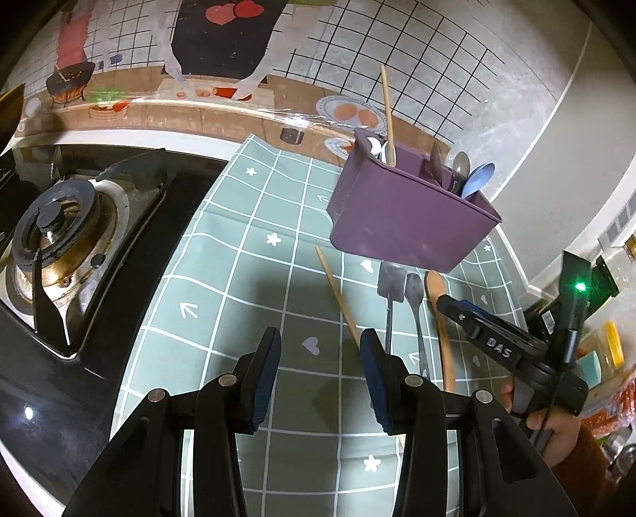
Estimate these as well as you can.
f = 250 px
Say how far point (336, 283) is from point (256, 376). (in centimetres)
It comes to 15.6 centimetres.
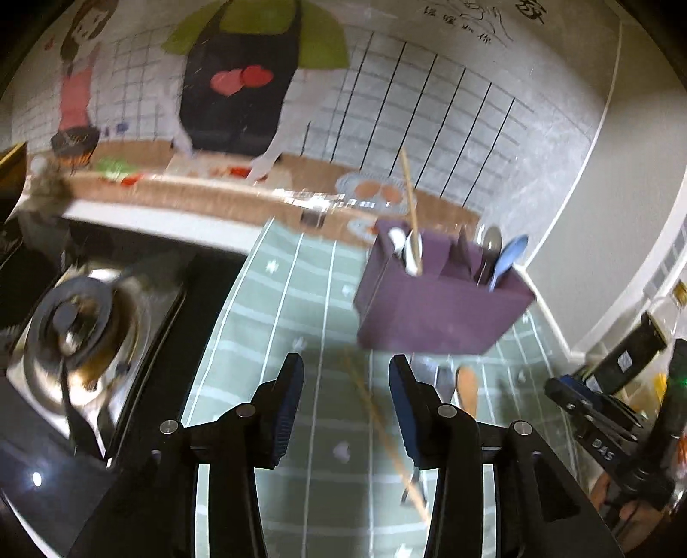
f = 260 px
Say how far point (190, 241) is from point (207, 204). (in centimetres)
It comes to 7.6 centimetres.
